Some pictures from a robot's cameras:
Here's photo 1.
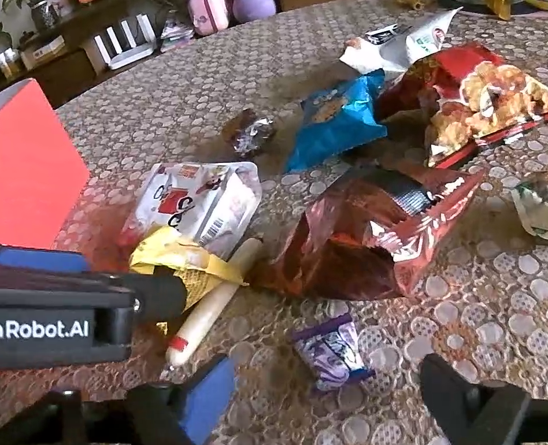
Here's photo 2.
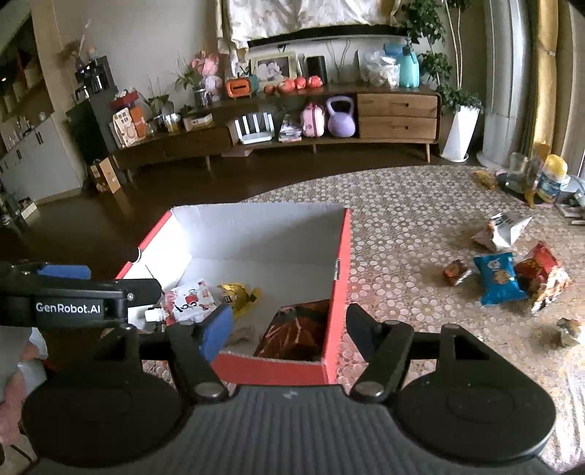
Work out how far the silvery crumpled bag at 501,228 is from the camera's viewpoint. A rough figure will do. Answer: 37 centimetres.
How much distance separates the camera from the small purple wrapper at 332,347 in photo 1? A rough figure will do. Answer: 17 centimetres.
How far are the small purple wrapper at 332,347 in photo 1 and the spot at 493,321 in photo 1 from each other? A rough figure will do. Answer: 7 centimetres.
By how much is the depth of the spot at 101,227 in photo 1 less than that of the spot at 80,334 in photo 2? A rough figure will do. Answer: 71 centimetres.
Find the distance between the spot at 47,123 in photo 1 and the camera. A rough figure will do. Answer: 32 centimetres.
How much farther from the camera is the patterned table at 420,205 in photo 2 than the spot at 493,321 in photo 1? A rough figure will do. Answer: 32 centimetres.
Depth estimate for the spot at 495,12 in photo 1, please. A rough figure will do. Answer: 41 centimetres.
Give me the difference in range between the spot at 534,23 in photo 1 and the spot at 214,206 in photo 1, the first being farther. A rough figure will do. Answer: 16 centimetres.
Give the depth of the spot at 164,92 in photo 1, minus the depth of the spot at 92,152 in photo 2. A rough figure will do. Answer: -148 centimetres.
